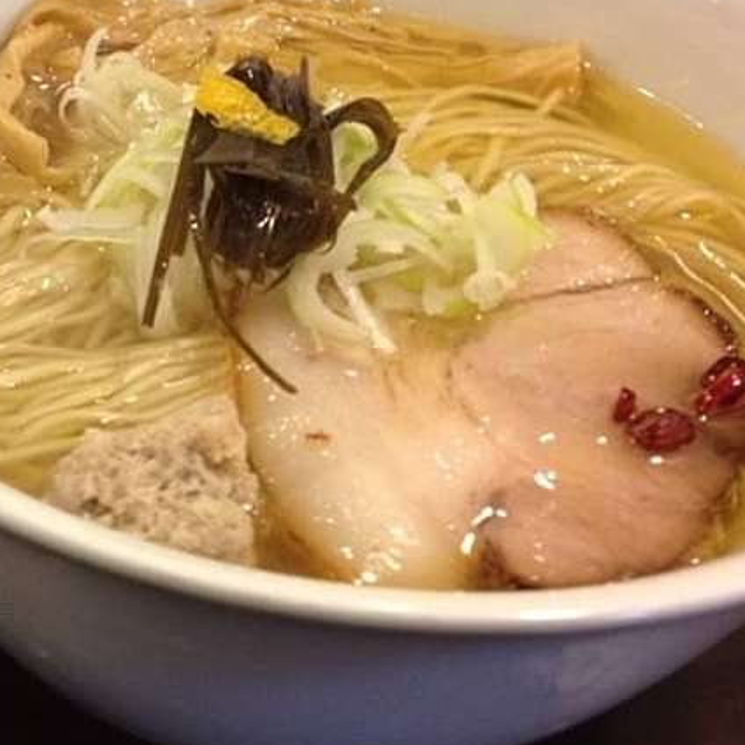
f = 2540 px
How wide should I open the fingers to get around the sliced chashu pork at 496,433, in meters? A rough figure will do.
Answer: Around 0.08 metres.
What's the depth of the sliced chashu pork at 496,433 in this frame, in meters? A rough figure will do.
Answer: Around 0.40 metres.
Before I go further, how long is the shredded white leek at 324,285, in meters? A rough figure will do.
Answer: Around 0.08 metres.
